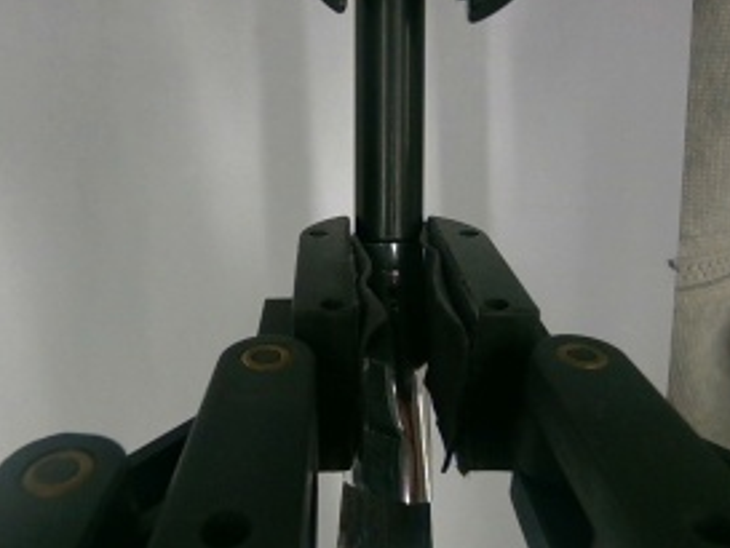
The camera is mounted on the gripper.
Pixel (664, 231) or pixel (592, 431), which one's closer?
That's pixel (592, 431).

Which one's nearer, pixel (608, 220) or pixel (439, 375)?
Pixel (439, 375).

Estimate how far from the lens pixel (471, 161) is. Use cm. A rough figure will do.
Approximately 16 cm.

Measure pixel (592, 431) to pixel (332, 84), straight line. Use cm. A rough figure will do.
They're about 12 cm apart.

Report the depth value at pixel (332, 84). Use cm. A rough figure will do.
Roughly 16 cm from the viewpoint.

